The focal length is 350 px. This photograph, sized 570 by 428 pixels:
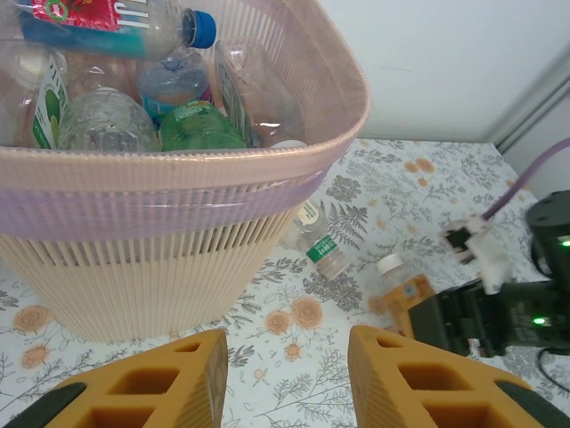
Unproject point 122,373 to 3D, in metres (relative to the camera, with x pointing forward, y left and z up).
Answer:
(0.069, 0.031, -0.031)

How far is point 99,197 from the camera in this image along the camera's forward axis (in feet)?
0.476

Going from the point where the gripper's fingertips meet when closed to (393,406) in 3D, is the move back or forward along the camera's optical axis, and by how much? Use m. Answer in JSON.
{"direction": "back", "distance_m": 0.036}

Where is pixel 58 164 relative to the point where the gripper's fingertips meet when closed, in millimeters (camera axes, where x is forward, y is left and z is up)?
(30, 81, 52)

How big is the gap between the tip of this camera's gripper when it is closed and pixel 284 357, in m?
0.336

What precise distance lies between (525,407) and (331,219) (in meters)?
0.497

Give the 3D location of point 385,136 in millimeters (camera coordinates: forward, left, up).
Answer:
(813, -242, 179)

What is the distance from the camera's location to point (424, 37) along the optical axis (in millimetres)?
614

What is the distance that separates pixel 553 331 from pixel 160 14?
40.8cm

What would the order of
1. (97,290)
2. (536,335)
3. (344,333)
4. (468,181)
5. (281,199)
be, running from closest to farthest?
(281,199) < (97,290) < (536,335) < (344,333) < (468,181)

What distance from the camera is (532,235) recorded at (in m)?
0.265

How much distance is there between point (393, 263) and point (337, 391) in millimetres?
168

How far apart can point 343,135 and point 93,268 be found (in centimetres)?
16.1

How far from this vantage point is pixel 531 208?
28.2cm

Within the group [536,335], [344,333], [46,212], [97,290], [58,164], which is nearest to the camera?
[58,164]

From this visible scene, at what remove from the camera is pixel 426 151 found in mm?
740

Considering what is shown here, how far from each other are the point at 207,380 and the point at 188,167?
3.54 inches

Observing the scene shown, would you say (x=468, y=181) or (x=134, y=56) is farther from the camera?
(x=468, y=181)

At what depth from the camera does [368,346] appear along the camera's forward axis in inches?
3.04

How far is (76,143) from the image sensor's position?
222mm

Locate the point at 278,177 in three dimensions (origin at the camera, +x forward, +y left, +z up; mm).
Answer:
(170, 1, 17)

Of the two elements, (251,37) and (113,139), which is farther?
(251,37)

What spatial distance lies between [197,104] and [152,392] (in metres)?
0.227

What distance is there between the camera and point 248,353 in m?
0.395

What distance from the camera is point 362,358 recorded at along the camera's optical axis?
0.078 m

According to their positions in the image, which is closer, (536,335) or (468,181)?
(536,335)

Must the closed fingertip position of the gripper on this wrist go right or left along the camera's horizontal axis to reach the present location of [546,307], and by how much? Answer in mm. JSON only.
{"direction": "right", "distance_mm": 215}
